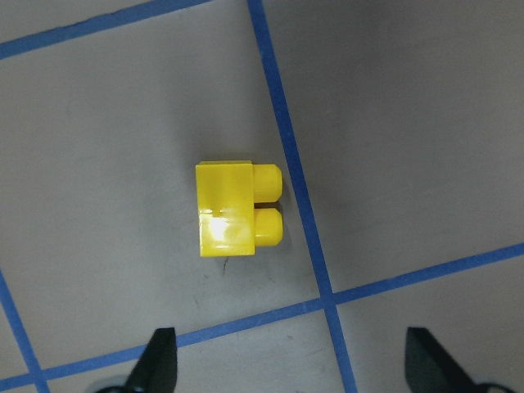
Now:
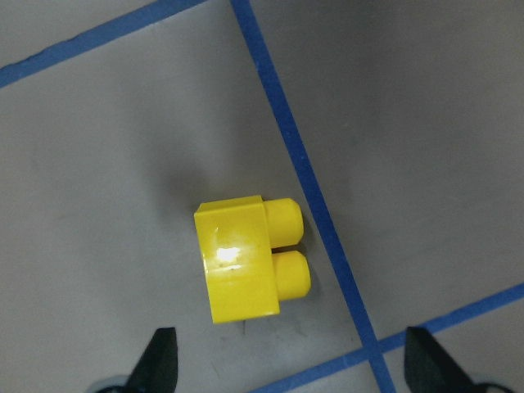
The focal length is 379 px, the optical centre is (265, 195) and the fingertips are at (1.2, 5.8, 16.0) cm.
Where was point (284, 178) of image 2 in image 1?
[272, 147]
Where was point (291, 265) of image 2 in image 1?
[268, 219]
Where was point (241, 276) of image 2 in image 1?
[227, 221]
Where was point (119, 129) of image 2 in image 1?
[143, 92]
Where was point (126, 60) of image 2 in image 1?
[156, 35]
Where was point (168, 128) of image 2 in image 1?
[183, 95]
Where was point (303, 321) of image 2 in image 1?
[273, 268]
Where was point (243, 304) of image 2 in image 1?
[226, 245]
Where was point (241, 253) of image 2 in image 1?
[230, 203]
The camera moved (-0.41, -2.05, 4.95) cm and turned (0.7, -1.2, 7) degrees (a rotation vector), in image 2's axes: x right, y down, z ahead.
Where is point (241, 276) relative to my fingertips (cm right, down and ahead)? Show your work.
Match in image 1: (227, 221)
Lens distortion: small
With the camera's turn undone = (227, 221) rotated by (-0.7, 1.2, -7) degrees = (239, 230)
Parallax in y = 230 - 276 = -46 px
Pixels from centre = 230 - 195 = 35 px
Depth = (focal length * move down - pixels from centre * move ahead) / parallax = (379 * (-2.05) - 35 * 4.95) / (-46) = (-776.95 - 173.25) / (-46) = -950.2 / (-46) = 20.7 cm
Right of the camera = (x - centre x) * depth / focal length = (241 - 265) * 20.7 / 379 = -1.3 cm
Down from the camera = (y - centre y) * depth / focal length = (276 - 195) * 20.7 / 379 = 4.4 cm
Offset = (right, down, depth) - fingertips = (-1.3, 4.4, 20.7) - (1.2, 5.8, 16.0) = (-2.5, -1.4, 4.7) cm
Between the fingers? no
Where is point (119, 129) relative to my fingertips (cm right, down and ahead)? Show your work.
Match in image 1: (143, 92)
Lens distortion: small
With the camera's turn undone = (143, 92) rotated by (-0.7, 1.2, -7) degrees = (141, 113)
Parallax in x = 141 - 119 = 22 px
Pixels from centre = 141 - 265 = -124 px
Depth = (focal length * move right - pixels from centre * move ahead) / parallax = (379 * (-0.41) - (-124) * 4.95) / 22 = (-155.39 - (-613.8)) / 22 = 458.41 / 22 = 20.8 cm
Right of the camera = (x - centre x) * depth / focal length = (119 - 265) * 20.8 / 379 = -8.0 cm
Down from the camera = (y - centre y) * depth / focal length = (129 - 195) * 20.8 / 379 = -3.6 cm
Offset = (right, down, depth) - fingertips = (-8.0, -3.6, 20.8) - (1.2, 5.8, 16.0) = (-9.2, -9.4, 4.8) cm
Between the fingers? no
